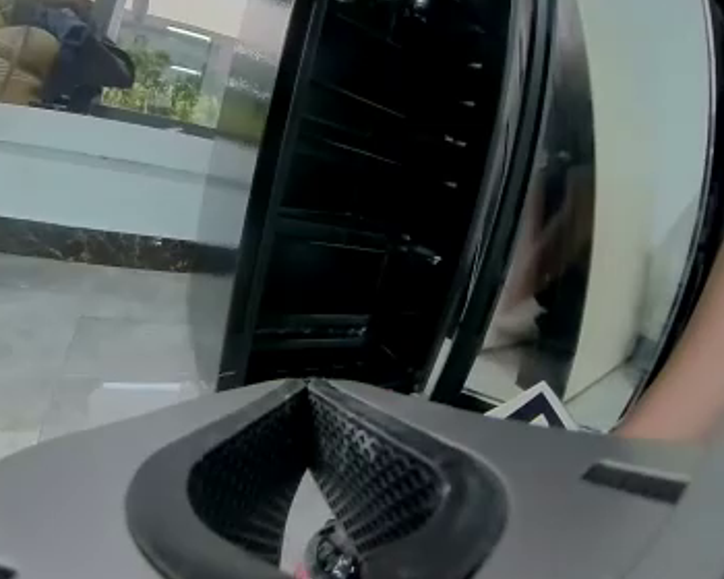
In three-dimensional space, how far apart are the point at (234, 25) and the point at (224, 352)? Reply in plain English.
approx 114.1 centimetres
What's the range from the camera to the point at (234, 25)? Reply in plain English.
I'd estimate 80.0 centimetres.
Estimate how far from the lens the point at (224, 352) is. Reply in plain English.
About 32.9 centimetres from the camera.
How far away from the viewer does the point at (526, 61) sit? Reply in plain English.
Close to 40.0 centimetres.
What's the z-distance of the point at (106, 218) from the camera? Reply in plain English.
The point at (106, 218) sits about 62.6 centimetres away.
